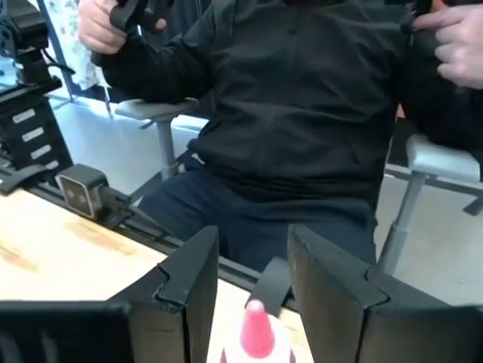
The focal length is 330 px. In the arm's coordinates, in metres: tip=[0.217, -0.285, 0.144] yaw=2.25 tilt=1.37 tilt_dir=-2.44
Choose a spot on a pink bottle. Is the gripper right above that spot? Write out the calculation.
Pink bottle: pixel (260, 344)
Going straight down, the gripper lands at: (259, 306)
Gap right in the picture ≈ -0.001 m
Gap up in the picture ≈ -0.009 m
Picture right, in the arm's axes = (cos(yaw), sin(yaw)) = (cos(2.25), sin(2.25)) = (-0.628, 0.778)
Picture up, in the arm's axes = (-sin(yaw), cos(yaw)) = (-0.778, -0.628)
Move = gap right * picture right + gap up * picture up = -0.001 * (-0.628, 0.778) + (-0.009) * (-0.778, -0.628) = (0.008, 0.005) m
Target = tip + move = (0.217, -0.285) + (0.008, 0.005) = (0.225, -0.280) m
Distance to move = sqrt(0.008^2 + 0.005^2) = 0.009 m
Lined up (within 0.02 m)? 0.009 < 0.02, so yes
